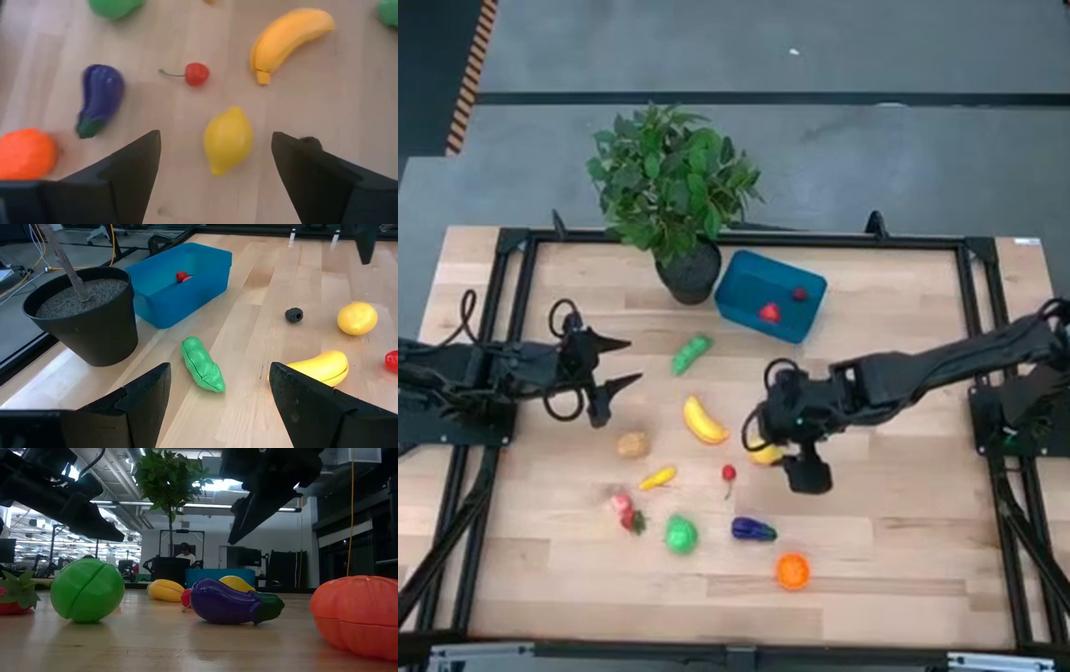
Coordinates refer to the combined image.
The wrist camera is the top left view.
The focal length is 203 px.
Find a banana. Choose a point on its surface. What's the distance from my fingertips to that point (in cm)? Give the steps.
Where the fingertips would meet: pixel (217, 145), depth ≈ 10.9 cm
Banana: pixel (287, 38), depth ≈ 19.0 cm
Ahead = object depth - fingertip depth = 19.0 - 10.9 = 8.1 cm
Right of the fingertips ≈ 7.4 cm
Down from the fingertips ≈ -8.7 cm
Distance = √(ahead² + right² + down²) = √(8.1² + 7.4² + (-8.7)²) = 14.0 cm
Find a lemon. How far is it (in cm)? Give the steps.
Pixel: (228, 139)
Edge pixels: (205, 154), (252, 126)
Size in pixels = √((252 - 205)² + (154 - 126)²) = 55 px
Physical size ≈ 4.7 cm
Depth = focal length × physical size / size in pixels = 203 × 4.7 / 55 = 17.3 cm
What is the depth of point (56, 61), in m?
0.232
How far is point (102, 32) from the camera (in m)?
0.235
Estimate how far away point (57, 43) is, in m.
0.236
